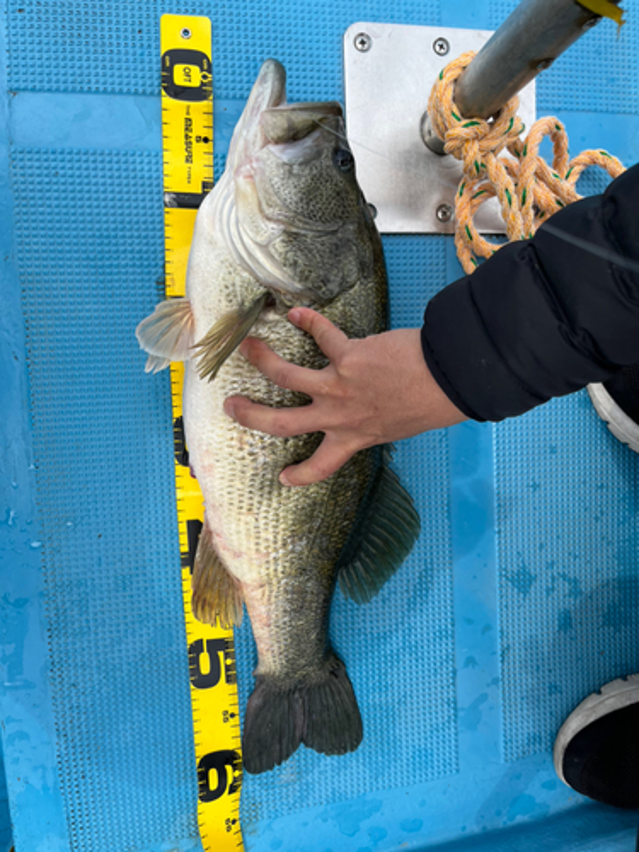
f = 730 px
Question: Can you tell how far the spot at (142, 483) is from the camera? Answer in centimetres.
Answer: Roughly 67.7 cm

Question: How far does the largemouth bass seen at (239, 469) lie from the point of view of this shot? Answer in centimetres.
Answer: Roughly 58.7 cm

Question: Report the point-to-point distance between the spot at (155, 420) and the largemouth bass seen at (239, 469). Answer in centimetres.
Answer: Roughly 13.2 cm

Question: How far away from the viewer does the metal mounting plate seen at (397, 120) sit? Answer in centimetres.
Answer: Roughly 70.1 cm

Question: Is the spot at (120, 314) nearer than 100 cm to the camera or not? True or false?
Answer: True

